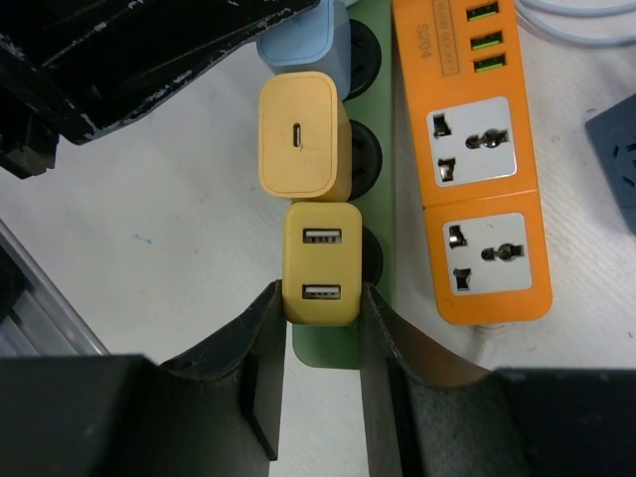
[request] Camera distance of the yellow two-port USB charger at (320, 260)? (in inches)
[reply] 5.0 in.
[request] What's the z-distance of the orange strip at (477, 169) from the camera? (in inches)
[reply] 6.7 in.
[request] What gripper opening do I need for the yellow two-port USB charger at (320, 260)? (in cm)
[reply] 2.5 cm.
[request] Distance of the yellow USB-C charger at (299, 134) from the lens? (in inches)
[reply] 5.0 in.
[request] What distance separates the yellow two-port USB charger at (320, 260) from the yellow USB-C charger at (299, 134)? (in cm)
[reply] 4.2 cm.
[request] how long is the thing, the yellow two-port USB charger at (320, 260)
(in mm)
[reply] 40 mm.
